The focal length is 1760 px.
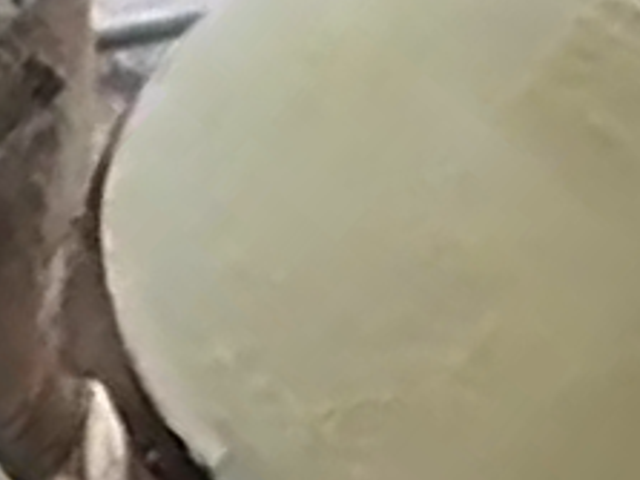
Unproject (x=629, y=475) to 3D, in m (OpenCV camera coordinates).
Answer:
(0.131, 0.099, 0.748)

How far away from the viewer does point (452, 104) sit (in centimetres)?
84.8

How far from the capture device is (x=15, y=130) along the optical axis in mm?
977

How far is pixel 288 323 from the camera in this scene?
2.537ft

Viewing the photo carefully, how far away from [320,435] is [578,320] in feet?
0.435

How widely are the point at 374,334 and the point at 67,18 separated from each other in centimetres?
36.4

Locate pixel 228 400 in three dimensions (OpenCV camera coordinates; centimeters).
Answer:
(-3.9, 6.8, 74.9)

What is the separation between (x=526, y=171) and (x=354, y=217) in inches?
3.54

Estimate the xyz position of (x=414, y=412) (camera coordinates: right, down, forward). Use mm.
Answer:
(40, 73, 755)

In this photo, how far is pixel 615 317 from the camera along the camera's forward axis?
79.5 centimetres

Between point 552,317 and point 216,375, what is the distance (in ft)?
0.504

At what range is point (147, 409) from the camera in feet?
2.480

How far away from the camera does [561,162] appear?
33.06 inches

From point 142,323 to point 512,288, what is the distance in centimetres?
16.7

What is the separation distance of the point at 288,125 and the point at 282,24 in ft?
0.190

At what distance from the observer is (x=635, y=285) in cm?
80.6

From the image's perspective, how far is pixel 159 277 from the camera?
0.776 meters

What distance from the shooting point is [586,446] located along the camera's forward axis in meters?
0.754
